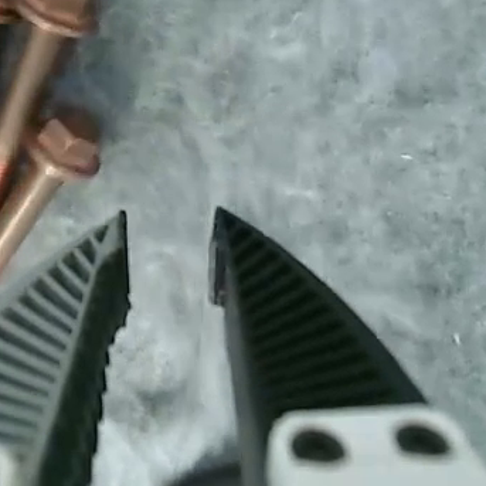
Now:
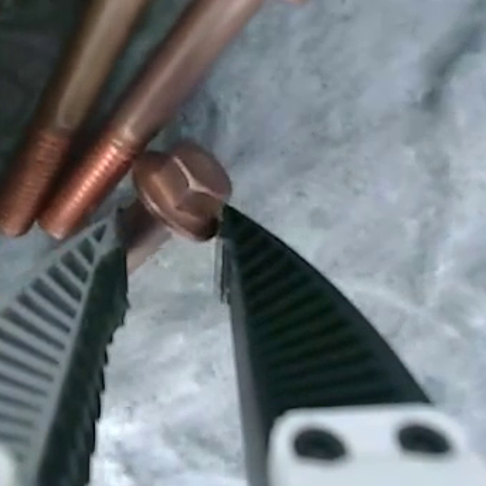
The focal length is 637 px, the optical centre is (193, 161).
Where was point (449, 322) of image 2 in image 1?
hidden
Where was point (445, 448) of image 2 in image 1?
on the gripper
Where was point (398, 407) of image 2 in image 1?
on the gripper
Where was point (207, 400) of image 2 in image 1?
hidden
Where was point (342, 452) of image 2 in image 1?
on the gripper
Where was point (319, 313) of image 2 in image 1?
on the gripper
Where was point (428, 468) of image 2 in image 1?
on the gripper
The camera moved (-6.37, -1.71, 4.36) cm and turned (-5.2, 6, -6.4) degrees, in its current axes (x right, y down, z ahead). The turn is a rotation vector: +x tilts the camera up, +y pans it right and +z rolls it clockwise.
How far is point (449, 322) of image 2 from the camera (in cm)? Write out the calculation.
Same point in image 1: hidden, so can't triangulate
Depth ≈ 14.0 cm
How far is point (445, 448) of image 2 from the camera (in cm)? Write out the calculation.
Same point in image 1: it moves with the camera, so can't triangulate
Depth ≈ 7.5 cm
